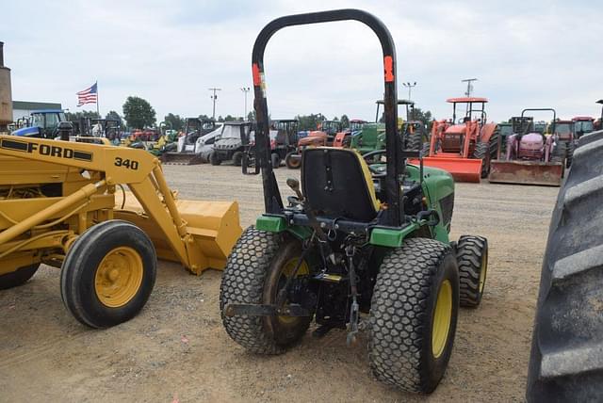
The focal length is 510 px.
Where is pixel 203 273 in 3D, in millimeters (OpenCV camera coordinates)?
(-1037, 767, 5465)

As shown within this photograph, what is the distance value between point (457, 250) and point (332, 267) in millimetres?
1556

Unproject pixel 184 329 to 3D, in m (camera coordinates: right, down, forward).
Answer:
(-0.95, 1.03, 4.15)

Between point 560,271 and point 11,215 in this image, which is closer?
point 560,271

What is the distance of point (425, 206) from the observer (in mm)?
4184

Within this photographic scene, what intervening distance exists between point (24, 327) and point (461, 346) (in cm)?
346

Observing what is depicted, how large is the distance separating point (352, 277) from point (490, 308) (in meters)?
1.96

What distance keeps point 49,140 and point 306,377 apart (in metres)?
2.72

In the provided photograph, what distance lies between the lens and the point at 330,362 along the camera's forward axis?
11.6ft

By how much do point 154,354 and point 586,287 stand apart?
312cm

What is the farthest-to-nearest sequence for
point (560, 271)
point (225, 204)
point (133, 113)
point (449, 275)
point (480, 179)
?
point (133, 113) > point (480, 179) > point (225, 204) > point (449, 275) > point (560, 271)

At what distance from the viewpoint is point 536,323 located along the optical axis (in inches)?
56.9

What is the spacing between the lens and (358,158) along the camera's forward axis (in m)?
3.08

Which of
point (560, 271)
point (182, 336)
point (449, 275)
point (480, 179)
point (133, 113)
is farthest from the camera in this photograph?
point (133, 113)

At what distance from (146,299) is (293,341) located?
4.91 feet

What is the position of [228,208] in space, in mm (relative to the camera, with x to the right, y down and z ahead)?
(-757, 73, 5324)

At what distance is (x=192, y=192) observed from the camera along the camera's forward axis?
12.5 meters

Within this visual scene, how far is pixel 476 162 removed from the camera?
13.6 meters

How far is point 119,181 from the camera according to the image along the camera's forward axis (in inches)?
175

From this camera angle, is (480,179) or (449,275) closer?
(449,275)

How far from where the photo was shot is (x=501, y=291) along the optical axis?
4.92 meters

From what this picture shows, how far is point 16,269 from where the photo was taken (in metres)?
4.64

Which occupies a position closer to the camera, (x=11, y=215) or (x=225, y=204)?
(x=11, y=215)
